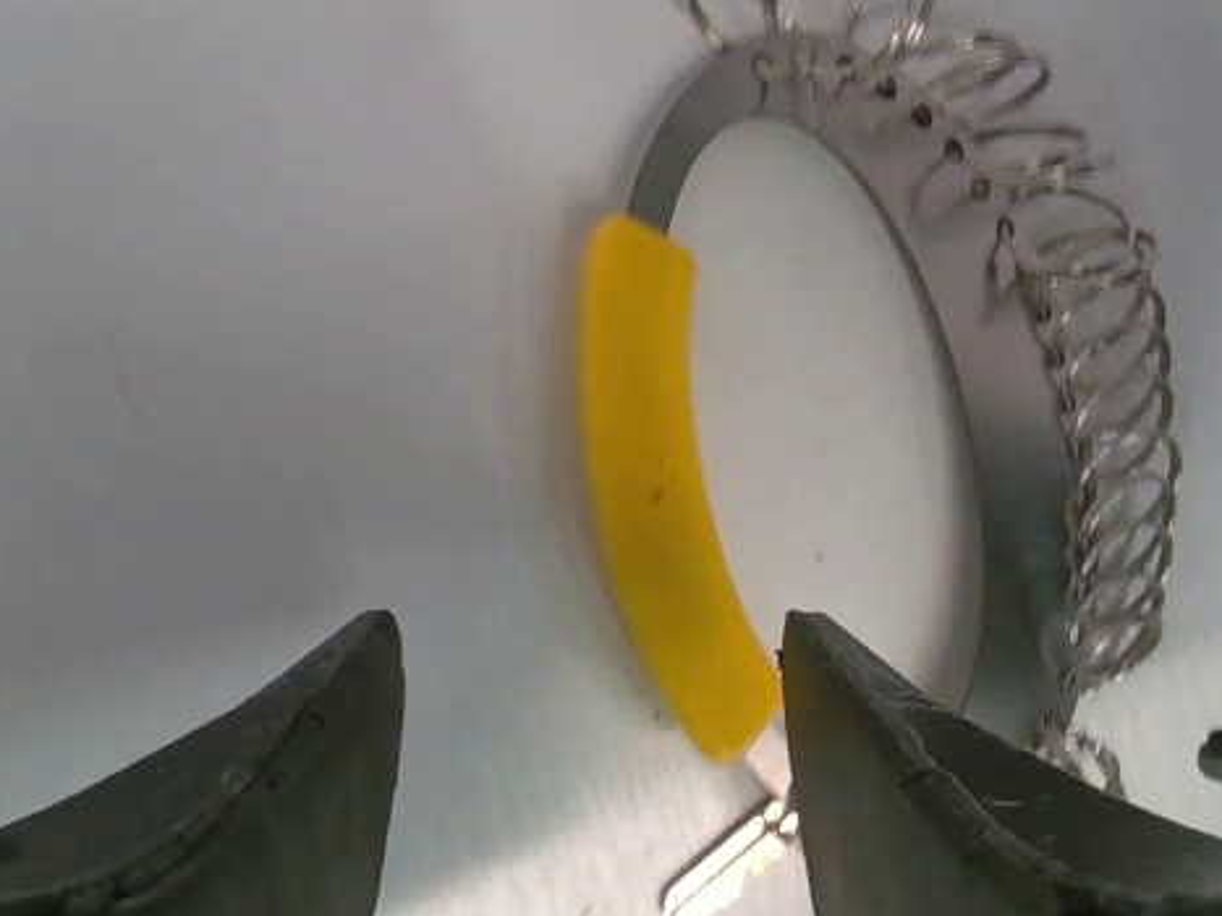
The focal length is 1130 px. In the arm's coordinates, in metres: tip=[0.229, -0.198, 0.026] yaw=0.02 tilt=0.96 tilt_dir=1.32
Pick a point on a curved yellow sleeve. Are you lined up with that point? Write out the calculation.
Curved yellow sleeve: pixel (707, 658)
Spot straight below the gripper: (543, 628)
Gap right in the image ≈ 0.023 m
Gap up in the image ≈ -0.004 m
Image right, in the arm's axes = (cos(yaw), sin(yaw)) = (cos(0.02), sin(0.02)) = (1.000, 0.020)
Image up, in the arm's axes = (-sin(yaw), cos(yaw)) = (-0.020, 1.000)
Move = gap right × image right + gap up × image up = 0.023 × (1.000, 0.020) + (-0.004) × (-0.020, 1.000) = (0.023, -0.004) m
New position = tip + move = (0.229, -0.198) + (0.023, -0.004) = (0.252, -0.202) m
Length of the move = √(0.023² + (-0.004)²) = 0.023 m
Lined up (within 0.02 m)? 0.023 ≥ 0.02, so no
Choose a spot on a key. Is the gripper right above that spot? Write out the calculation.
Key: pixel (747, 851)
Spot straight below the gripper: (543, 628)
Gap right in the image ≈ 0.034 m
Gap up in the image ≈ -0.037 m
Image right, in the arm's axes = (cos(yaw), sin(yaw)) = (cos(0.02), sin(0.02)) = (1.000, 0.020)
Image up, in the arm's axes = (-sin(yaw), cos(yaw)) = (-0.020, 1.000)
Move = gap right × image right + gap up × image up = 0.034 × (1.000, 0.020) + (-0.037) × (-0.020, 1.000) = (0.035, -0.036) m
New position = tip + move = (0.229, -0.198) + (0.035, -0.036) = (0.264, -0.234) m
Length of the move = √(0.035² + (-0.036)²) = 0.050 m
Lined up (within 0.02 m)? 0.050 ≥ 0.02, so no
